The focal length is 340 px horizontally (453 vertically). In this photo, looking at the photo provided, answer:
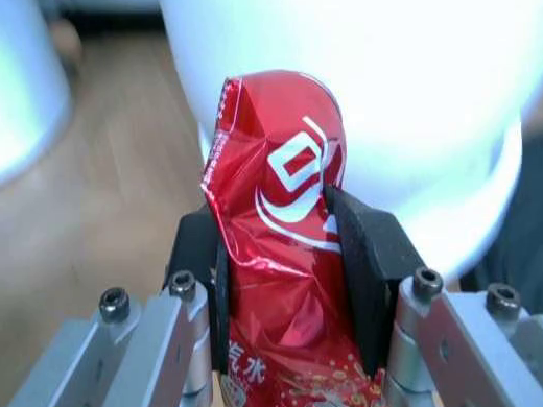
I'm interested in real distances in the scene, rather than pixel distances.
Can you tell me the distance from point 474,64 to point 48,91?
0.743m

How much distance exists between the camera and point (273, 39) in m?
0.230

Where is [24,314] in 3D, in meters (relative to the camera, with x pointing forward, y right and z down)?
(0.458, -0.360, 0.122)

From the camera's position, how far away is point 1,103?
57.7 centimetres

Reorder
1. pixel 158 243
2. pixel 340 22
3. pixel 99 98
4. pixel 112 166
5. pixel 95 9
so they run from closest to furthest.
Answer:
pixel 340 22
pixel 158 243
pixel 112 166
pixel 99 98
pixel 95 9

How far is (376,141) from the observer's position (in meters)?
0.255

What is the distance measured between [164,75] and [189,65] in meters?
0.529

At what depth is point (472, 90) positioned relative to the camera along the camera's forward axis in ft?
0.793

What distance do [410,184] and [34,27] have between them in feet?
2.353

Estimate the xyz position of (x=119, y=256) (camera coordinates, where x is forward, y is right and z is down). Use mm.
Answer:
(501, -234, 61)

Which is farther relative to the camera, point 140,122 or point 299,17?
point 140,122

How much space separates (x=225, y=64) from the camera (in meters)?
0.263

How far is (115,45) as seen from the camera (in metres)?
0.895

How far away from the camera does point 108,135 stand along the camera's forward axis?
675 mm

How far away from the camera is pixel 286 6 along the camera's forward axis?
0.215 m

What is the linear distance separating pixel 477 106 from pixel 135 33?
2.946 feet

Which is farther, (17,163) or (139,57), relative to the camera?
(139,57)

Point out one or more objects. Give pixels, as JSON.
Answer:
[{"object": "crushed red can", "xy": [274, 200]}]
